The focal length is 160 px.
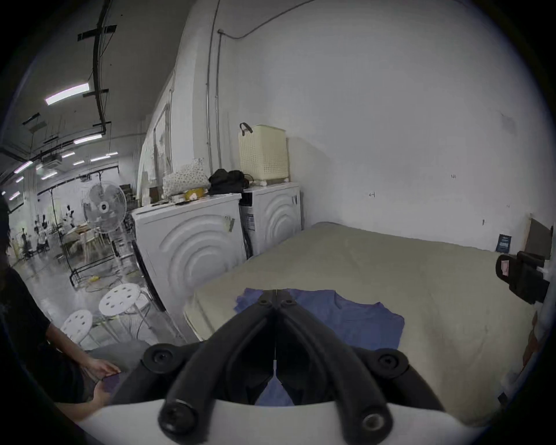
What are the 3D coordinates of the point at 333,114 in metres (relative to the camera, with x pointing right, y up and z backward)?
(0.449, 0.883, -1.096)

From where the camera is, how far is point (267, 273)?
710mm

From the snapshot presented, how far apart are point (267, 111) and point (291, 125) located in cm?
37.0

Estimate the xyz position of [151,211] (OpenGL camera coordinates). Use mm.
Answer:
(-594, 55, -616)

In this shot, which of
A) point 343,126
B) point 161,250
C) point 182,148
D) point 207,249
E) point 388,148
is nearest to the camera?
point 161,250

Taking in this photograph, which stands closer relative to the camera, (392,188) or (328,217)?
(392,188)

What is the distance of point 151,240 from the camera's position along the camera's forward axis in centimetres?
54.6

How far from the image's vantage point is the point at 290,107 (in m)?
1.309

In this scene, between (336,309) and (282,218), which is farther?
(282,218)

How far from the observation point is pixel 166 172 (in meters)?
2.121

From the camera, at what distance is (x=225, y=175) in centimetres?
98.4

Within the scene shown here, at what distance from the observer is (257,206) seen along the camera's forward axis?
0.992 m

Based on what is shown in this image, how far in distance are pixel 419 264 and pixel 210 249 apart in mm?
1054

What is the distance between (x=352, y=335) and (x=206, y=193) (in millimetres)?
1018

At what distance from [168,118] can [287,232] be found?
2468 millimetres

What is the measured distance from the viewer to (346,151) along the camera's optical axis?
44.91 inches

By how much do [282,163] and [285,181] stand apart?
0.164 meters

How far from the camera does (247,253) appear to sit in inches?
41.36

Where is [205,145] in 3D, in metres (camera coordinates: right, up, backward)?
(-0.763, 0.815, -1.489)

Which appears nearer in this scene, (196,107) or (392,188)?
(392,188)

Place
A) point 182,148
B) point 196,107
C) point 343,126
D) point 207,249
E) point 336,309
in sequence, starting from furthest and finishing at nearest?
point 182,148 → point 196,107 → point 343,126 → point 207,249 → point 336,309

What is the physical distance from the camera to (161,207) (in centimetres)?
68.9

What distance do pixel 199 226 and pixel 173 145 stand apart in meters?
1.826
